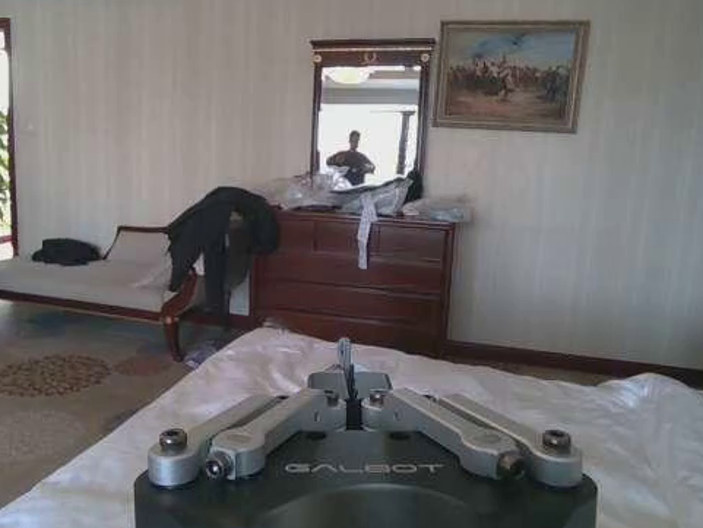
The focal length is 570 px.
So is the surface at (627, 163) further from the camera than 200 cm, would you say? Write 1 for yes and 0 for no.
1
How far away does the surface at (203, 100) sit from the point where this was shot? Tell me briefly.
Depth: 380 cm.
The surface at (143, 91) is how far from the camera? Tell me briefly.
Around 389 cm.
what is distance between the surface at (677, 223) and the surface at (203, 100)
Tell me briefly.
Around 300 cm, point to point.
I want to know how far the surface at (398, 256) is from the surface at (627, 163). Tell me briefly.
141 cm or so.
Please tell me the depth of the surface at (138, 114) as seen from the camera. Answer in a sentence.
It's roughly 393 cm from the lens.
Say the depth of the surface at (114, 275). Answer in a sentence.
Its depth is about 363 cm.
